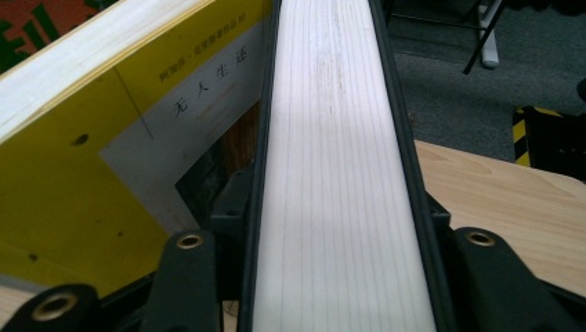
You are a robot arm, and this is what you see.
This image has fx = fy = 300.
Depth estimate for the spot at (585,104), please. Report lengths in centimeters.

The camera is 129.4cm from the spot at (585,104).

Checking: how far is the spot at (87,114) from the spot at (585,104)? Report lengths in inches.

About 71.4in, straight-line.

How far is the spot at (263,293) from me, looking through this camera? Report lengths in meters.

Somewhere near 0.064m.

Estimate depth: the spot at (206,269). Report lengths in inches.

Depth: 2.4in.

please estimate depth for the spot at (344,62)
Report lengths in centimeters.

It's roughly 9.6cm from the lens.

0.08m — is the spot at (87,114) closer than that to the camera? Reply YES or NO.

NO.

